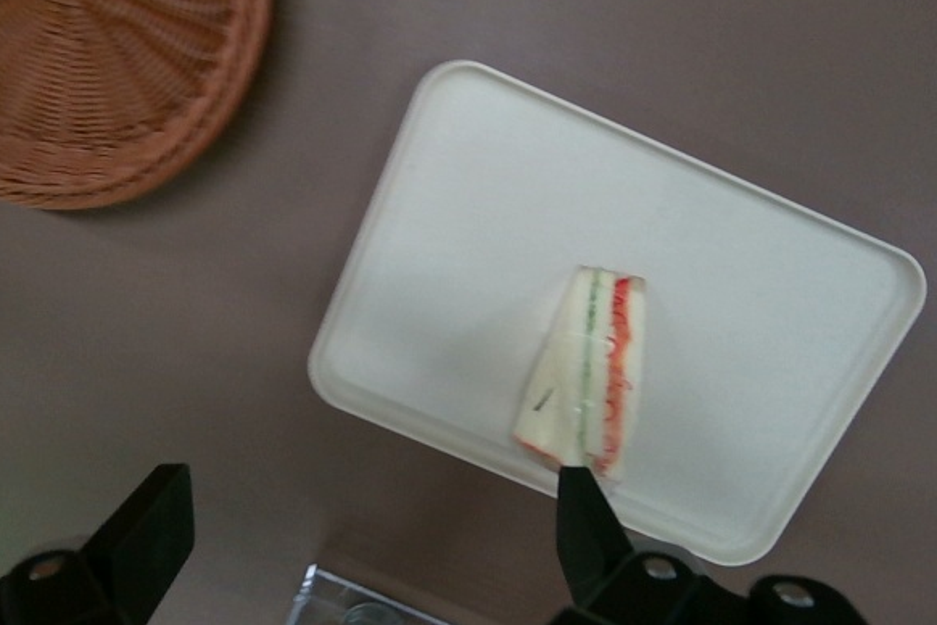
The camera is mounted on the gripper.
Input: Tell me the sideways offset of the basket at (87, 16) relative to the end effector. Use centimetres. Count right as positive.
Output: -21.2
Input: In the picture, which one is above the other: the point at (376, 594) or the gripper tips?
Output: the gripper tips
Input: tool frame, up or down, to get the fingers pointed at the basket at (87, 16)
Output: up
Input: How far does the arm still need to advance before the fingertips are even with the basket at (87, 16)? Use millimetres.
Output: 285
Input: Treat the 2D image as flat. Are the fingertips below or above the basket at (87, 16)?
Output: below
